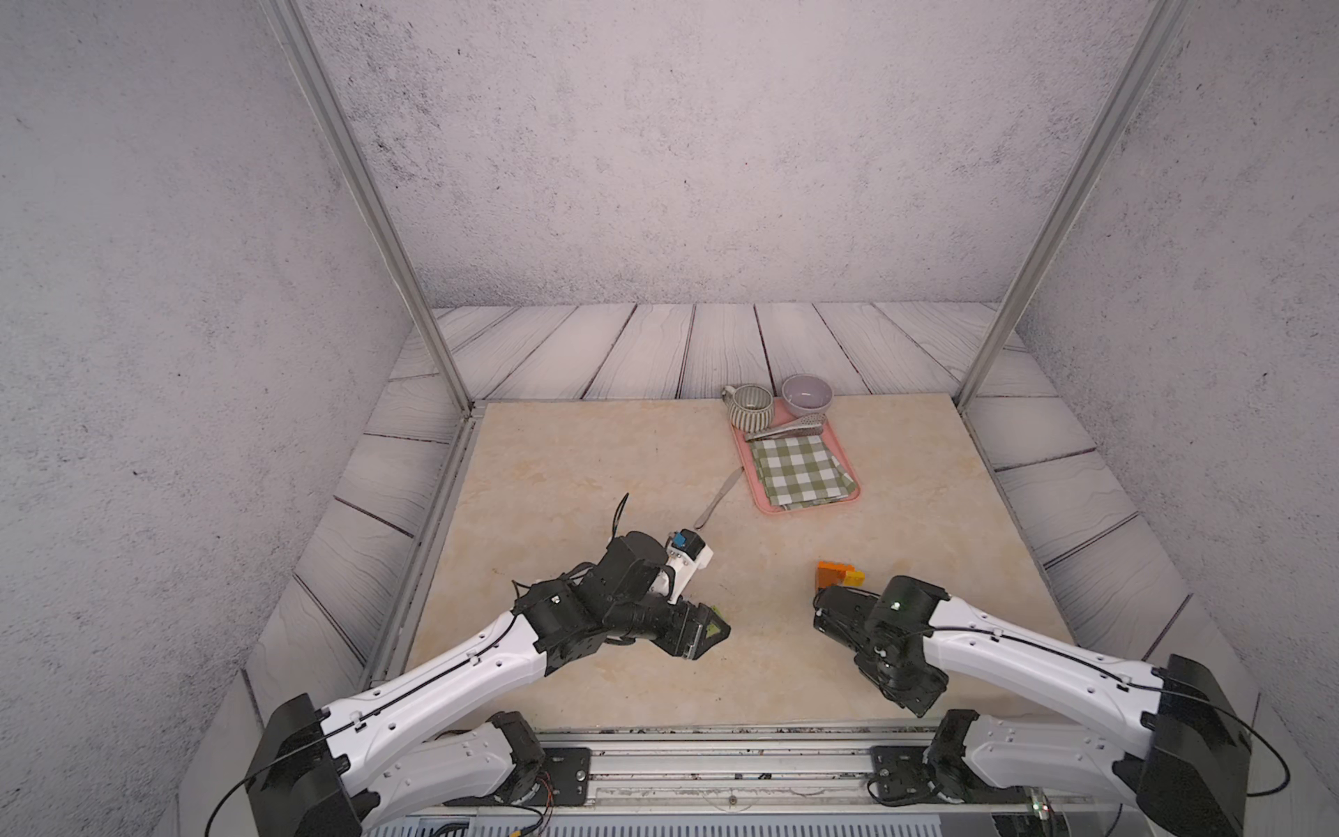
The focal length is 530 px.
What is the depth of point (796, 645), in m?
0.87
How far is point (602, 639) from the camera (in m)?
0.57
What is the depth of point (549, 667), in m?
0.53
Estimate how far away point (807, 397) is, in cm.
120.4
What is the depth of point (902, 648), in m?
0.55
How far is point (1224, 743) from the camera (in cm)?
43.5
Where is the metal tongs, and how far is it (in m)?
(800, 427), 1.126 m
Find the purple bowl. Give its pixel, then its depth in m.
(804, 395), 1.205 m
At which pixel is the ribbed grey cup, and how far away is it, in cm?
(751, 407), 112.9 cm
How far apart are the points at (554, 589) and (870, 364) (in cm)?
91.4
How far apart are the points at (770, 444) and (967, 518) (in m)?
0.41
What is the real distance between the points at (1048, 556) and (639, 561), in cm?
85.2
